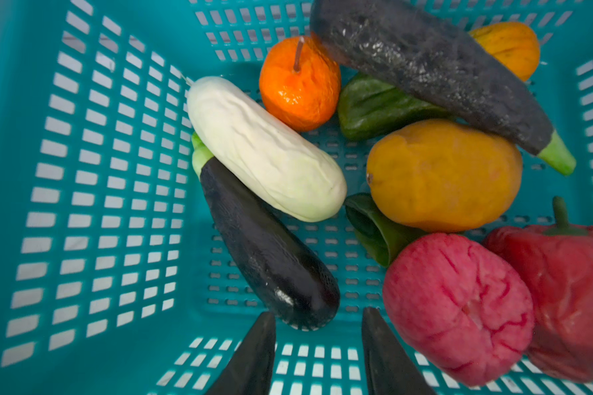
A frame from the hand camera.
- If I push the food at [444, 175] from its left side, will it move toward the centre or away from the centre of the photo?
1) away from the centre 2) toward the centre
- 1
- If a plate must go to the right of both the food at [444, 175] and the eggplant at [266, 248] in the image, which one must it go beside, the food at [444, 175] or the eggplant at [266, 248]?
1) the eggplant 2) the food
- 2
